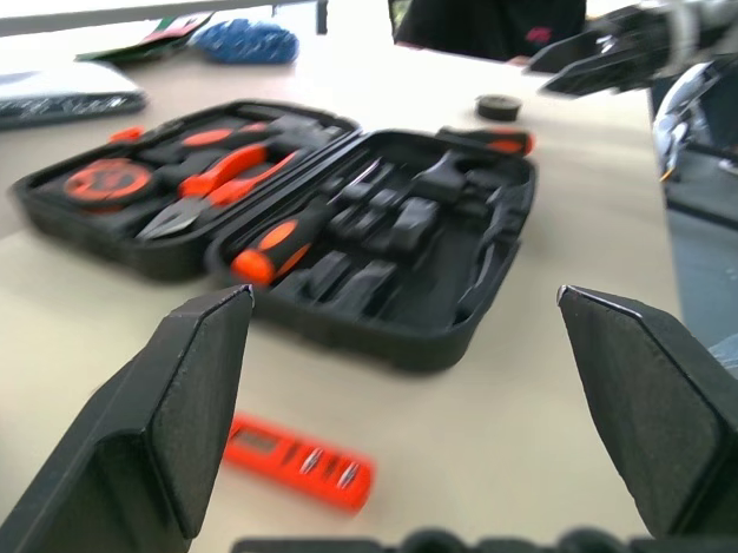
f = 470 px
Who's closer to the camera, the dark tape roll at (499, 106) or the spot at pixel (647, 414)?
the spot at pixel (647, 414)
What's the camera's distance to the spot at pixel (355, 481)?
15.6 cm
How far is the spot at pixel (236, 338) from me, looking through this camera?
9.3 cm
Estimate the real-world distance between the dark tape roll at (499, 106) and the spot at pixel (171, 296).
43.3 cm
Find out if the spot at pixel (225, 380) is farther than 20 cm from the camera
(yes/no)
no
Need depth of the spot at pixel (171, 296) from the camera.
24.0 cm
